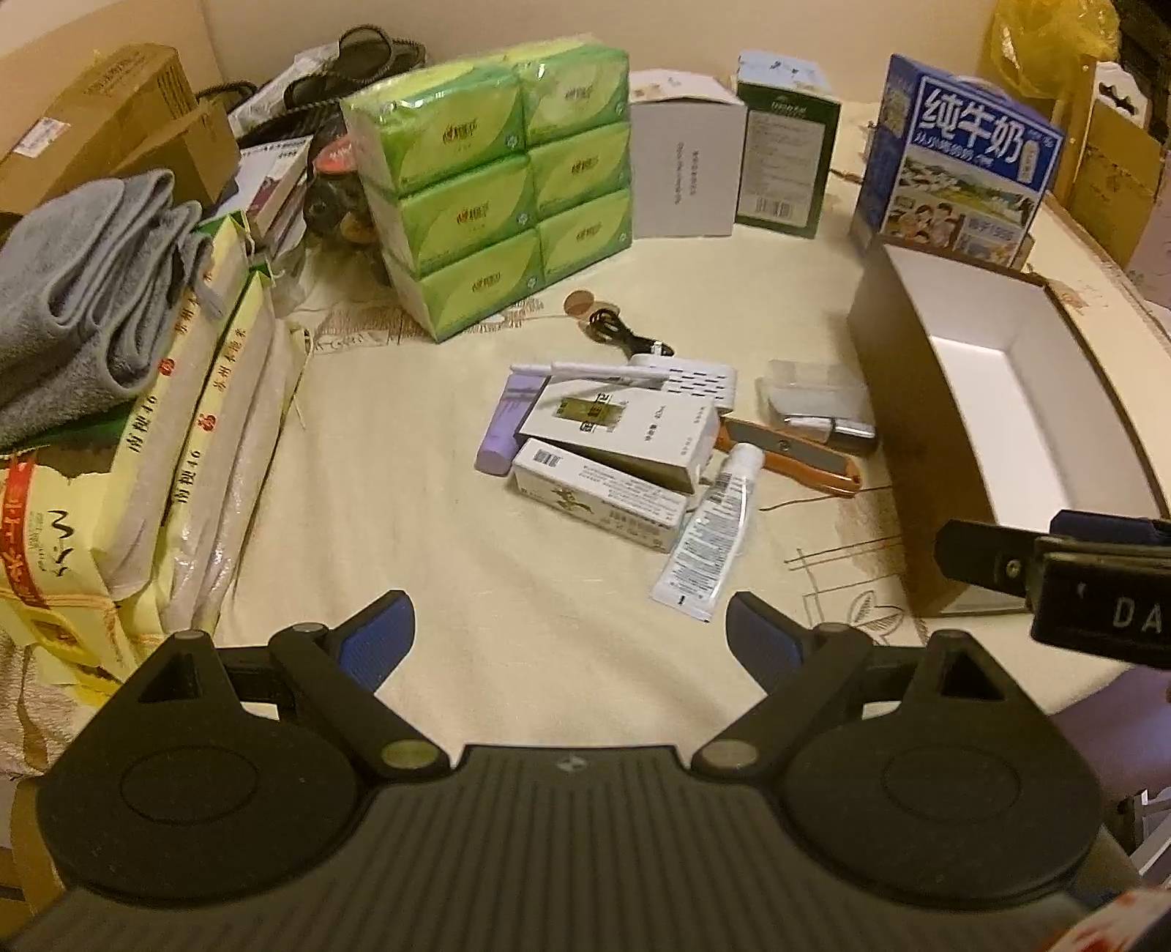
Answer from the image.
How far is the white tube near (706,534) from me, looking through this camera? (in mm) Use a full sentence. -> The picture puts the white tube near (706,534) at a depth of 385 mm.
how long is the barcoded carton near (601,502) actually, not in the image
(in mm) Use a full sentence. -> In real life, the barcoded carton near (601,502) is about 130 mm long.
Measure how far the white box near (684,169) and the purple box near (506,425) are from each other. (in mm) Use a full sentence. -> The straight-line distance between the white box near (684,169) and the purple box near (506,425) is 377 mm.
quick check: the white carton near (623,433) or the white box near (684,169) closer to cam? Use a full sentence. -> Measured from the camera, the closer of the white carton near (623,433) and the white box near (684,169) is the white carton.
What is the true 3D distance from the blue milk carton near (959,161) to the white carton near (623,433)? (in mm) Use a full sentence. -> The direct distance between the blue milk carton near (959,161) and the white carton near (623,433) works out to 530 mm.
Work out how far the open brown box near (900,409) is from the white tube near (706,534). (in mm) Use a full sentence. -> A string stretched from the open brown box near (900,409) to the white tube near (706,534) would measure 204 mm.
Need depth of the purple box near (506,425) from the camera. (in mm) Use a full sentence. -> The depth at the purple box near (506,425) is 431 mm.
